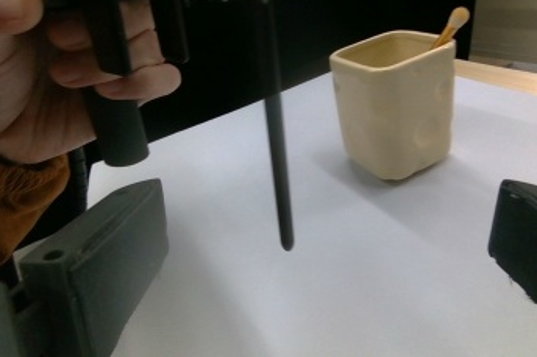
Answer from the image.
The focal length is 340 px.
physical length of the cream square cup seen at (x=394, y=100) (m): 0.139
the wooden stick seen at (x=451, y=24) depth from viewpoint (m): 0.256
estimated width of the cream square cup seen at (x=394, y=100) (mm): 96
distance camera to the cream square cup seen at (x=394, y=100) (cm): 25.9
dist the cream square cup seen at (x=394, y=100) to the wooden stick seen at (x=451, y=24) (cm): 7.2
